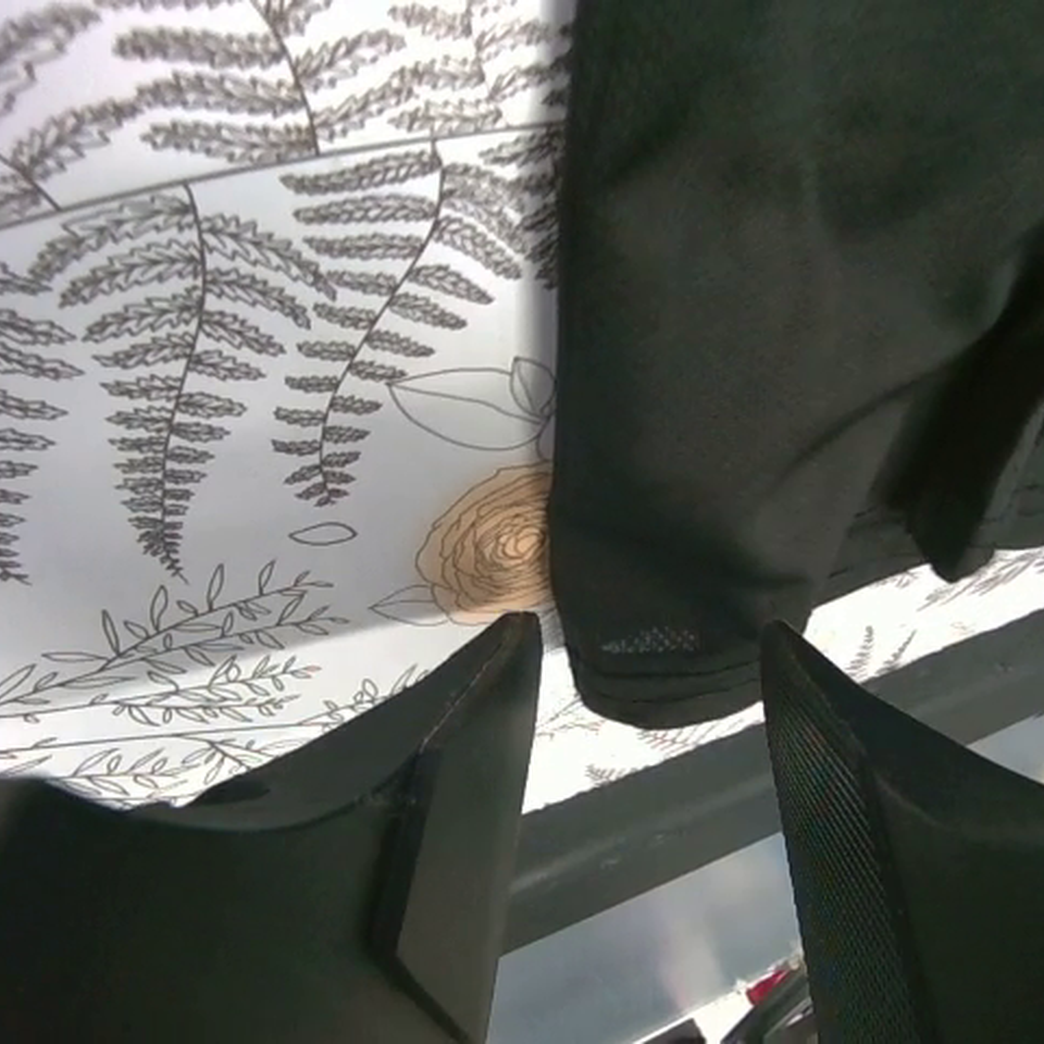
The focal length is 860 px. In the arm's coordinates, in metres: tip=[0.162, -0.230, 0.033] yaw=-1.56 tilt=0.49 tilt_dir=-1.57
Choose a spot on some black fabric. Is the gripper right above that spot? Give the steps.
Black fabric: at (925, 277)
Going straight down, the gripper lands at: (626, 606)
Offset right in the picture ≈ 0.055 m
Offset up in the picture ≈ 0.050 m
Picture right, in the arm's axes = (cos(yaw), sin(yaw)) = (cos(-1.56), sin(-1.56)) = (0.011, -1.000)
Picture up, in the arm's axes = (-sin(yaw), cos(yaw)) = (1.000, 0.011)
Move = offset right × picture right + offset up × picture up = 0.055 × (0.011, -1.000) + 0.050 × (1.000, 0.011) = (0.051, -0.054) m
Goal = tip + move = (0.162, -0.230) + (0.051, -0.054) = (0.213, -0.284) m
Distance to move = √(0.051² + (-0.054)²) = 0.074 m
Lined up (within 0.02 m)? 0.074 ≥ 0.02, so no
